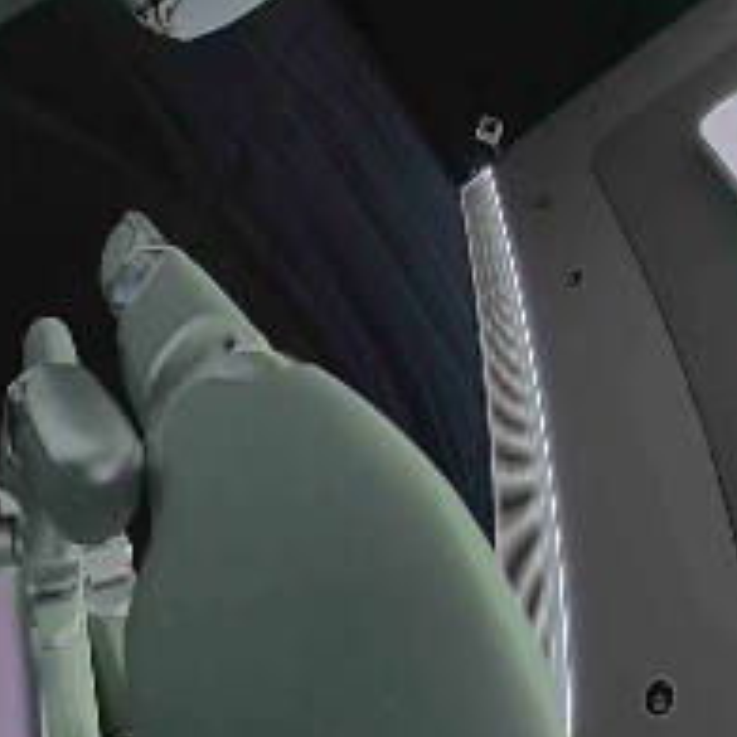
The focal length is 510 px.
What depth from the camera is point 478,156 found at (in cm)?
319.2

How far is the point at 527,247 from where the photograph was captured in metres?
2.700

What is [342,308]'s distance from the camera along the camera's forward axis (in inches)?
51.80

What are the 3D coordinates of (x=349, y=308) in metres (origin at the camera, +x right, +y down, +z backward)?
(-0.047, -0.126, -1.358)

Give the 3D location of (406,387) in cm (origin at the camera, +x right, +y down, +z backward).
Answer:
(11.4, 4.4, -156.5)

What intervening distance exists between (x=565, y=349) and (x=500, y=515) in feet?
2.152

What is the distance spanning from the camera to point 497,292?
8.803ft

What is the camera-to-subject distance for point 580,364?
2.154 meters

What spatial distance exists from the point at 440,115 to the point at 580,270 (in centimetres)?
115.6

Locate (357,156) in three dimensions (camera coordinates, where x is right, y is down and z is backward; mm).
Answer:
(-17, -600, -1805)

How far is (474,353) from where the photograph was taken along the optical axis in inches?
96.50

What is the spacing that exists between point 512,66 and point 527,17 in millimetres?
249

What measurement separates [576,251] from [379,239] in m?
1.223

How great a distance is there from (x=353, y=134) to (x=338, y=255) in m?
0.640

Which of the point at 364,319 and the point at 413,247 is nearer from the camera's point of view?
the point at 364,319

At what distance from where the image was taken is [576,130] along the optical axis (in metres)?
2.841

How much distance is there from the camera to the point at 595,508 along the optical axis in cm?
181.1

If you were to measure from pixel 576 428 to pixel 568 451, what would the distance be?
0.269 feet

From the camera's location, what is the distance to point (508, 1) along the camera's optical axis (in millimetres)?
2714
